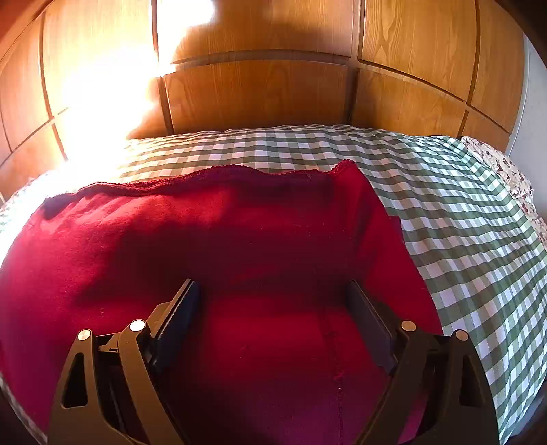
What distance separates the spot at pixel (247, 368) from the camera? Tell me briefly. Close to 0.071 metres.
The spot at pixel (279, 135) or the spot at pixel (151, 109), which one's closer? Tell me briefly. The spot at pixel (279, 135) is closer.
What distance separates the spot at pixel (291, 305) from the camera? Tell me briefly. The camera is 0.095 metres from the spot at pixel (291, 305).
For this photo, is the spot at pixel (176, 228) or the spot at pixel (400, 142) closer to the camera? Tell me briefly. The spot at pixel (176, 228) sits closer.
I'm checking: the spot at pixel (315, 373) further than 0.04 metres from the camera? Yes
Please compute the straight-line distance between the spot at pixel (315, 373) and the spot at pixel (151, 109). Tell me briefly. 0.503 metres
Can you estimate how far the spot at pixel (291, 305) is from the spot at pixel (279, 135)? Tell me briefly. approx 0.259 metres
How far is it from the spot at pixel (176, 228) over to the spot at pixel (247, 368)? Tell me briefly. Around 0.087 metres, point to point.
